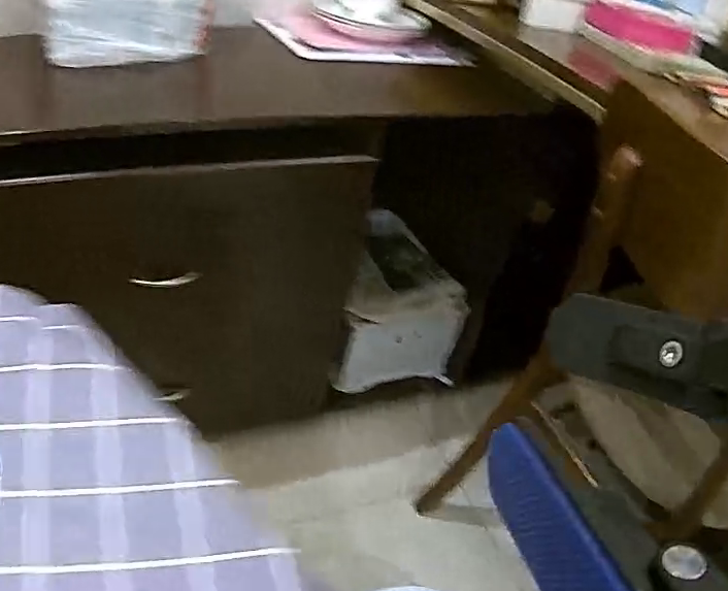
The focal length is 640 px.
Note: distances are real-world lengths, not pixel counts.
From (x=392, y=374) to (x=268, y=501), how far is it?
33.8 centimetres

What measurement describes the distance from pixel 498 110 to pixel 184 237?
1.605 feet

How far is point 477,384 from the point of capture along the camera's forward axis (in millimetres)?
1357

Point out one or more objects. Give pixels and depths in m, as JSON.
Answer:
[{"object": "wooden chair", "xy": [590, 256], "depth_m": 0.703}]

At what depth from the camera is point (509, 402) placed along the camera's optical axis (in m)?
0.925

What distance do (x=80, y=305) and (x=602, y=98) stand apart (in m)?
0.723

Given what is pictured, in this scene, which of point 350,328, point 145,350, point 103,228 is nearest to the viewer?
point 103,228

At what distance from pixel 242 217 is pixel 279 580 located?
0.603 m

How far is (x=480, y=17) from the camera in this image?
91.7 centimetres

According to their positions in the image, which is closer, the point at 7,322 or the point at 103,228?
the point at 7,322

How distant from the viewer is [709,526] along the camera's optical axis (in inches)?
26.43

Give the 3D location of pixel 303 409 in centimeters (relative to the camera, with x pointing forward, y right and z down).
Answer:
(112.3, -10.5, 20.5)

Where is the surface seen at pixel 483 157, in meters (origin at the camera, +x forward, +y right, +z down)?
(1.104, 0.218, -0.241)

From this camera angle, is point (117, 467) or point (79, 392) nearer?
point (117, 467)

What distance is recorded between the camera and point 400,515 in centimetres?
107.0

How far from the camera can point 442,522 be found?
1.079m

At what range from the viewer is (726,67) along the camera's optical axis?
3.604ft

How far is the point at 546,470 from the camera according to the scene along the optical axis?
0.097 metres
